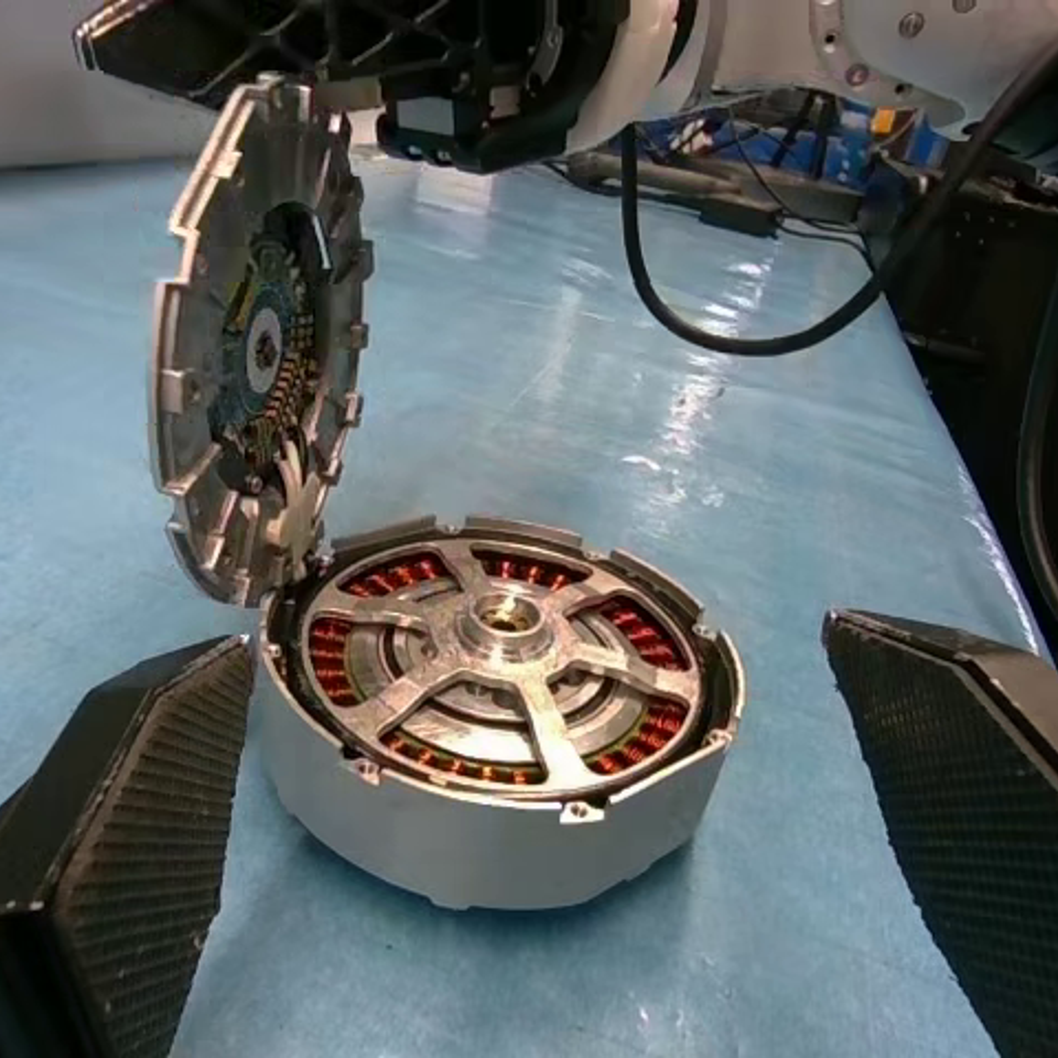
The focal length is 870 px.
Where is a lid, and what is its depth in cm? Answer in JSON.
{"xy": [263, 331], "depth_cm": 15.7}
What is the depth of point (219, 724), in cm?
9.3
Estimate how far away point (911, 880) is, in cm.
8.8
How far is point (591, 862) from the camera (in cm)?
14.9
